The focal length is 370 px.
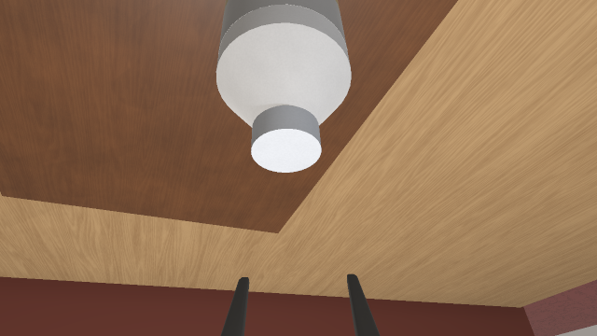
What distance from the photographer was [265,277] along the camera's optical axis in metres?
0.693

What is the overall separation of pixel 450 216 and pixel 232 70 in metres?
0.449

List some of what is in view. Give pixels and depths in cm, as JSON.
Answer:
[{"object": "bottle", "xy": [284, 75], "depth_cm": 15.6}]

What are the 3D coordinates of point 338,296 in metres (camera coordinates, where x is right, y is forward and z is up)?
(0.087, 0.807, -0.281)

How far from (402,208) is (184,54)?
34.6 centimetres

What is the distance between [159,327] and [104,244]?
21.3 centimetres

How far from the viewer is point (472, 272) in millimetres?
718

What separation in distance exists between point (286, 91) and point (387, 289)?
720mm

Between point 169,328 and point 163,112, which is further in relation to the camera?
point 169,328

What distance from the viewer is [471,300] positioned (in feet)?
2.877

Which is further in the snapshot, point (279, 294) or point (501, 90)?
point (279, 294)

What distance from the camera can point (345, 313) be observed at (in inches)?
31.24

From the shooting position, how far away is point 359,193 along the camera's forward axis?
1.523ft

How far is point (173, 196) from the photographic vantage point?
0.447 m

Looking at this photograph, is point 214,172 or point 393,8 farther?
point 214,172

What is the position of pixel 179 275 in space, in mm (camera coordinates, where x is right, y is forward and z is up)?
(-215, 666, -195)

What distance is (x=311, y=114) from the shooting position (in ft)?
0.515

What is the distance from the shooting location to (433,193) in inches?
18.58
